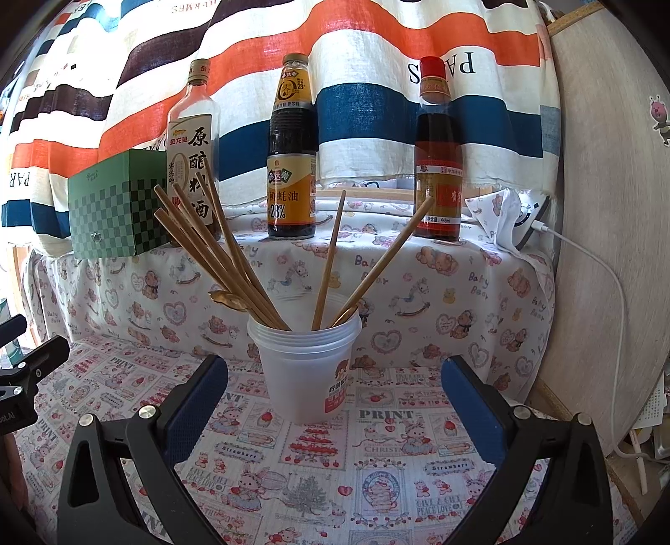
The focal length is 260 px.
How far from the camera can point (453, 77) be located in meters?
0.23

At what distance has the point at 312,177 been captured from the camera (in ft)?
0.92

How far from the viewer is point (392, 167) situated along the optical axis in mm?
259

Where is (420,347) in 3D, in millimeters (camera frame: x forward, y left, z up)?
(291, -102, -78)

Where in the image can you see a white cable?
[619, 296]

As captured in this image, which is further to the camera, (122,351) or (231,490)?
(122,351)

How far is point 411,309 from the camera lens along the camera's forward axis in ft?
0.90

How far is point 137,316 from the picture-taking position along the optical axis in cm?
28.5

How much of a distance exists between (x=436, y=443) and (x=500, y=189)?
1.055 ft

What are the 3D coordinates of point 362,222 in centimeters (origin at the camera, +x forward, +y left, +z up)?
(35.6, -3.8, 8.5)

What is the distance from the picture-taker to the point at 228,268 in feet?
0.59

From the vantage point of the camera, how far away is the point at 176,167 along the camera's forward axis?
9.52 inches

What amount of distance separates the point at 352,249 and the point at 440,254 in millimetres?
95

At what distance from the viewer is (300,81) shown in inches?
9.26

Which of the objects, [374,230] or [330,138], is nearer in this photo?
[330,138]

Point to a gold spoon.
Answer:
[224,298]

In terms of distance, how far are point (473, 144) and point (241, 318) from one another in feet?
1.14

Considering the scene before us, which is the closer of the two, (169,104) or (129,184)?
(129,184)

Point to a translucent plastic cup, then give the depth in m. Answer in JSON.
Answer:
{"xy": [307, 369], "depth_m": 0.185}

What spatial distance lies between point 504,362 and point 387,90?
0.38 meters
